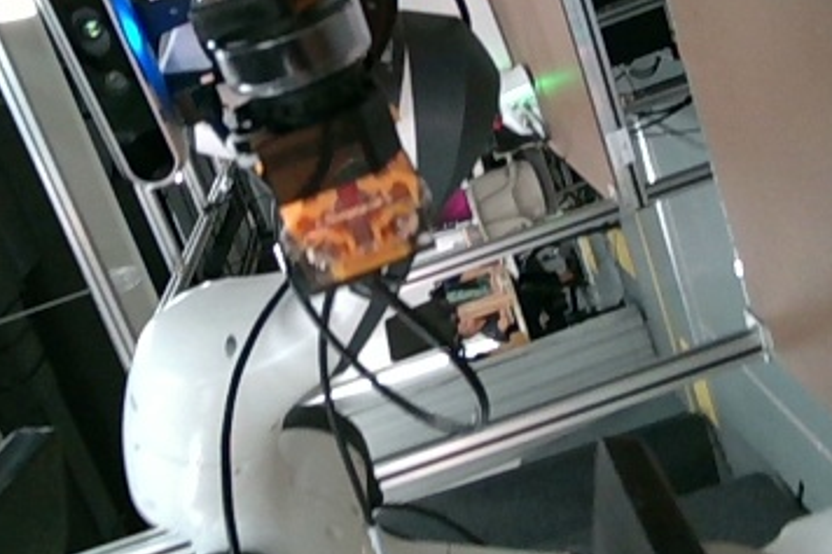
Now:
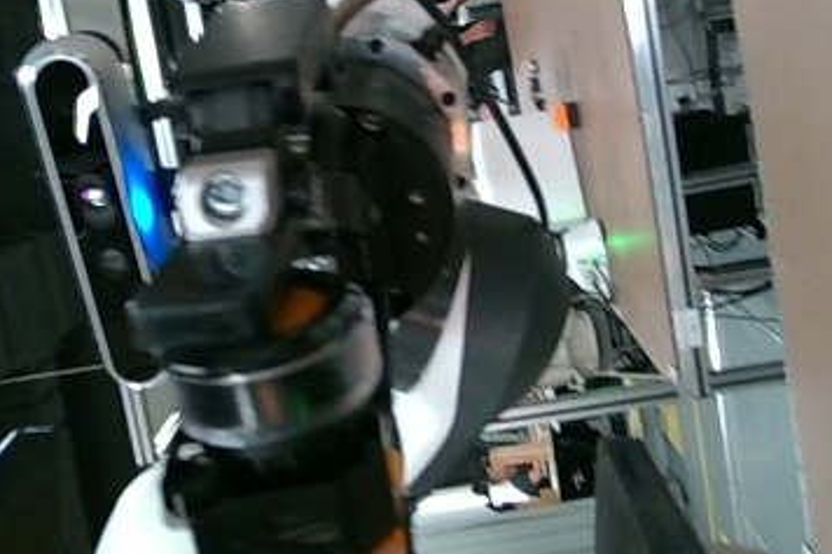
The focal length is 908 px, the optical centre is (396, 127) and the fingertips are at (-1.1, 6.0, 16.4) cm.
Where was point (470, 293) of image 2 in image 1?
[414, 83]
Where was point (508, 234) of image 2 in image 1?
[436, 32]
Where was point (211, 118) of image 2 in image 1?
out of view
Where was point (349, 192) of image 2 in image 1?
out of view
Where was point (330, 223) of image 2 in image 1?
out of view
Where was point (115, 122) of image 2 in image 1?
out of view
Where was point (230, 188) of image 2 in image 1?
out of view
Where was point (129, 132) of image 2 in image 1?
out of view
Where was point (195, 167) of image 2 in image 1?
out of view
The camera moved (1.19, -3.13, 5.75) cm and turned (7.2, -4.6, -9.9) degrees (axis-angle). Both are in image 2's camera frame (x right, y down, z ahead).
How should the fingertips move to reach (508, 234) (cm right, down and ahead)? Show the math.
Match in image 1: (436, 32)
Lens distortion: small
With the camera's turn undone = (436, 32) rotated by (-7.2, 4.6, 9.9) degrees = (515, 160)
Shift in y = 160 − 234 = -74 px
Pixels from centre = 160 − 127 = 33 px
Depth = (focal length × move down − pixels from centre × move ahead) / shift = (908 × (-3.13) − 33 × 5.75) / (-74) = (-2842.04 − 189.75) / (-74) = -3031.79 / (-74) = 41.0 cm
Right of the camera = (x − centre x) × depth / focal length = (508 − 396) × 41.0 / 908 = 5.1 cm
Down from the camera = (y − centre y) × depth / focal length = (234 − 127) × 41.0 / 908 = 4.8 cm
Offset = (right, down, depth) − fingertips = (5.1, 4.8, 41.0) − (-1.1, 6.0, 16.4) = (6.2, -1.2, 24.6) cm
Would the fingertips close on that exact spot? no
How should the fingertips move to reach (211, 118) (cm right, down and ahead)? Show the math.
Match in image 1: out of view, so can't triangulate
Depth by eye ≈ 16.7 cm
Right of the camera = (x − centre x) × depth / focal length = (211 − 396) × 16.7 / 908 = -3.4 cm
Down from the camera = (y − centre y) × depth / focal length = (118 − 127) × 16.7 / 908 = -0.2 cm
Offset = (right, down, depth) − fingertips = (-3.4, -0.2, 16.7) − (-1.1, 6.0, 16.4) = (-2.3, -6.2, 0.3) cm
Would the fingertips close on that exact spot? no
